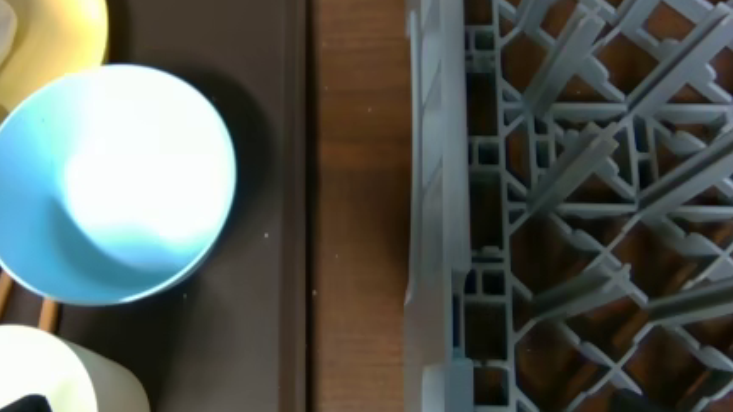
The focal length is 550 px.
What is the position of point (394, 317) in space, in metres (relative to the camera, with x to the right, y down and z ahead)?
(0.013, 0.056, 0.274)

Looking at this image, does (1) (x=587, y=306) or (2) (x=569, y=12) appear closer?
(1) (x=587, y=306)

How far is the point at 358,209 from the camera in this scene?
292 mm

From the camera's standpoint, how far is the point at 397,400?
0.261 meters

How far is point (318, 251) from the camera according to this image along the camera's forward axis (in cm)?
28.5

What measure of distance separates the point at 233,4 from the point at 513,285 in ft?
0.751

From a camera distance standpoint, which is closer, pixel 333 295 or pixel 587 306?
pixel 587 306

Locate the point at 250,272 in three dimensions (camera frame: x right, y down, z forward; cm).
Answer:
(-6.0, 3.4, 28.0)

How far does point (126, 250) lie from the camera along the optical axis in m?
0.275

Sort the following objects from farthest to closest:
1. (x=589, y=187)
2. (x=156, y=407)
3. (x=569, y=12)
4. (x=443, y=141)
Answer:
1. (x=569, y=12)
2. (x=589, y=187)
3. (x=156, y=407)
4. (x=443, y=141)

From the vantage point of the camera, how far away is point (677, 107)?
29.1 cm

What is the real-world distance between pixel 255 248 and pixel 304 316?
0.044 meters

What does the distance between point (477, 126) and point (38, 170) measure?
0.729 ft

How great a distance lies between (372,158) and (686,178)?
144mm

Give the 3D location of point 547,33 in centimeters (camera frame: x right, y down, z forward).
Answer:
(9.8, -9.5, 31.8)

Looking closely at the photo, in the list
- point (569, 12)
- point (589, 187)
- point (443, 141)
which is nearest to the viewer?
point (443, 141)

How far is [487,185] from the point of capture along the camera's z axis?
0.934 ft

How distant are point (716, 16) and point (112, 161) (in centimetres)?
27.8

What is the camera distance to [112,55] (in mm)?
321

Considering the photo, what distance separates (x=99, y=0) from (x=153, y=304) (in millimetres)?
182

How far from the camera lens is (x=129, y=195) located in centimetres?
28.3

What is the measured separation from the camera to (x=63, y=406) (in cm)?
18.1

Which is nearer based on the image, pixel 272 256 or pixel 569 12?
pixel 272 256
